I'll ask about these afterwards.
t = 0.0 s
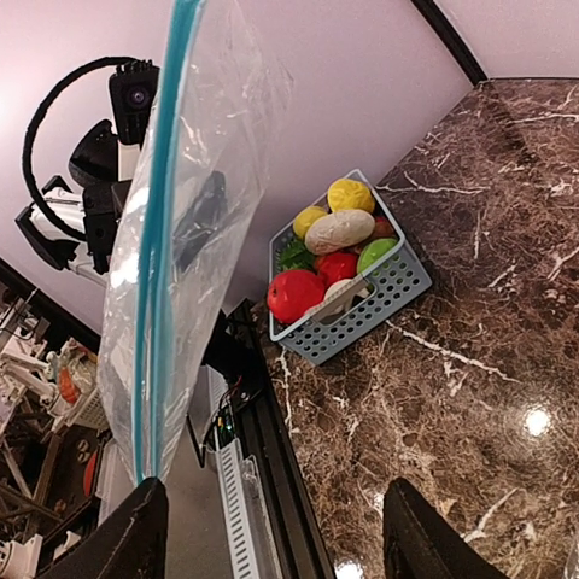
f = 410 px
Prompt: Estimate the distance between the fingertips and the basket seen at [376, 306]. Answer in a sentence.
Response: The gap between the jaw tips and the basket seen at [376, 306] is about 16.6 in.

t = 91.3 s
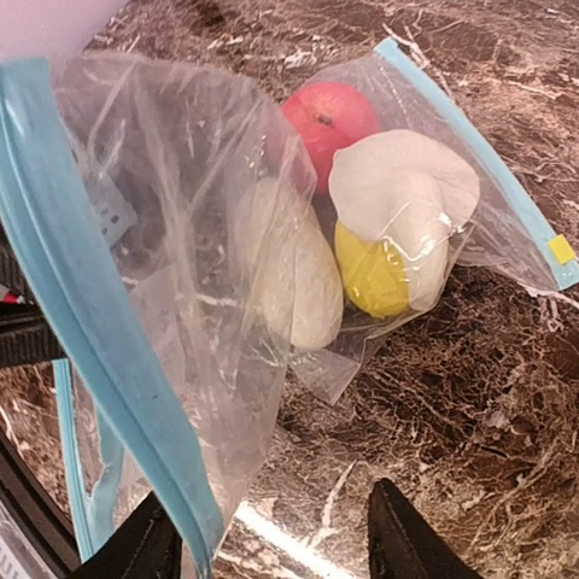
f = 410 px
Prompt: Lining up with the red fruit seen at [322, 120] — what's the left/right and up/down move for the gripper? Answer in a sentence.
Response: To aim the arm at the red fruit seen at [322, 120], jog it 1.1 in to the right and 3.1 in up.

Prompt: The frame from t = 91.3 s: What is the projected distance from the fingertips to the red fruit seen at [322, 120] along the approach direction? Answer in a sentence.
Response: Along the tool axis, the red fruit seen at [322, 120] sits beyond the tool tip by 7.8 in.

